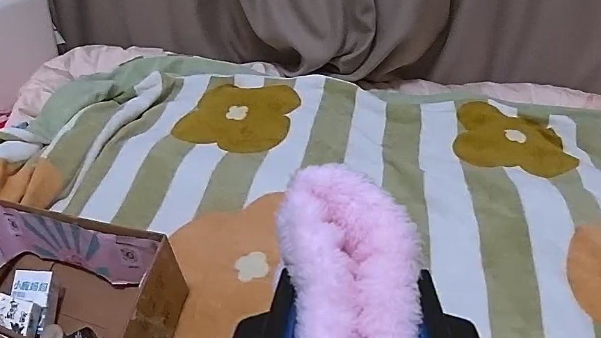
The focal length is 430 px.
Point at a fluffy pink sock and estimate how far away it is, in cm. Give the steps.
Location: (355, 314)
Edge pixels: (297, 324), (420, 312)
Size in the image = √((420 - 297)² + (324 - 312)²) = 124 px
Physical size ≈ 2.9 cm
Depth = focal length × physical size / size in the image = 430 × 2.9 / 124 = 10.1 cm
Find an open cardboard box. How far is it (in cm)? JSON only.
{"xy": [143, 300], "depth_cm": 36.6}
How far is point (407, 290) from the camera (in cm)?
9.8
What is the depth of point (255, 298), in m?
0.485
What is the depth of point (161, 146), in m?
0.726
